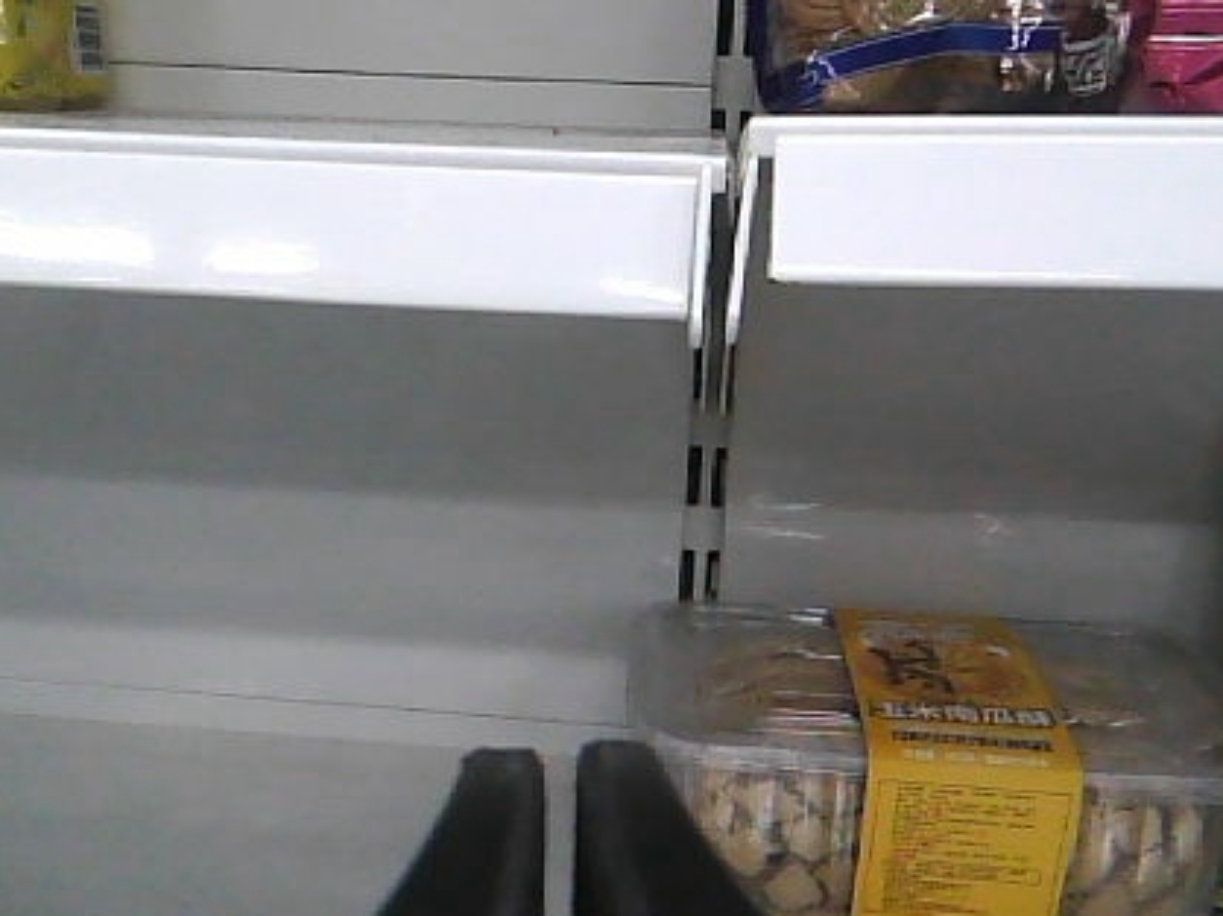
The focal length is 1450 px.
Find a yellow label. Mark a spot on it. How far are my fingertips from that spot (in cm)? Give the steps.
Where the fingertips would meet: pixel (550, 855), depth: about 12.0 cm
Yellow label: pixel (972, 759), depth: about 50.4 cm
Forward = object depth - fingertip depth = 50.4 - 12.0 = 38.4 cm
Right of the fingertips: about 14.6 cm
Down from the fingertips: about 6.2 cm
Distance = sqrt(forward^2 + right^2 + down^2) = sqrt(38.4^2 + 14.6^2 + 6.2^2) = 41.5 cm
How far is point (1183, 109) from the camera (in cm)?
35.6
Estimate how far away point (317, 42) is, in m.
0.63
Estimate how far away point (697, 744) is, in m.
0.52
